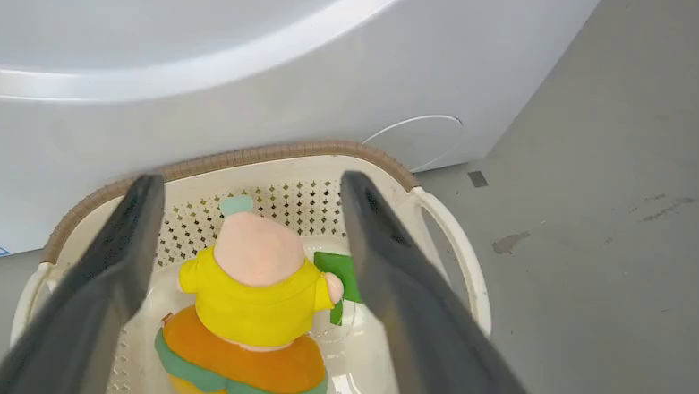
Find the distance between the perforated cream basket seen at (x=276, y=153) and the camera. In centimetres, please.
35.7 cm
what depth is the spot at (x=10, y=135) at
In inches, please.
10.1 in
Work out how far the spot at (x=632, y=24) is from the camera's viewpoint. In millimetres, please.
687 mm
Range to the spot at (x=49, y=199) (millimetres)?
334 mm
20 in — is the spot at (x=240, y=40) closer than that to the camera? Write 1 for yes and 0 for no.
1
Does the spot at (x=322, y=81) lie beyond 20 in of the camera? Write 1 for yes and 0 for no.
0
